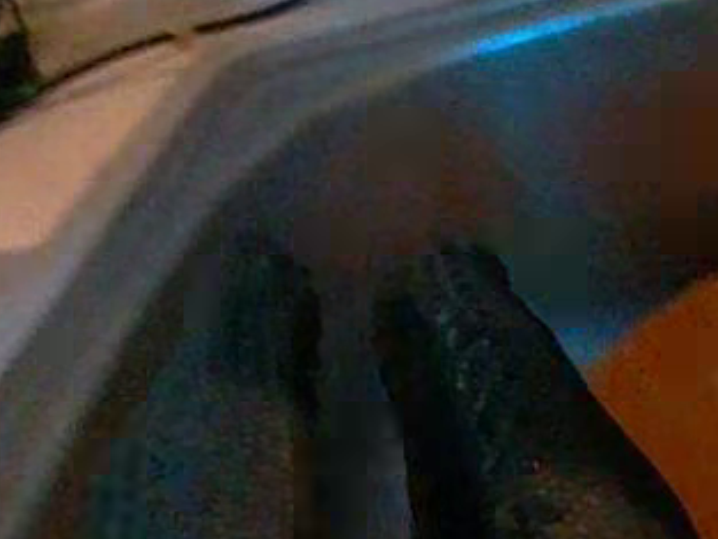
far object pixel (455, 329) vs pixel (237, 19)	pixel (237, 19)
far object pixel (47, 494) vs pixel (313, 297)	pixel (47, 494)
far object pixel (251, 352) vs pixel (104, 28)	pixel (104, 28)
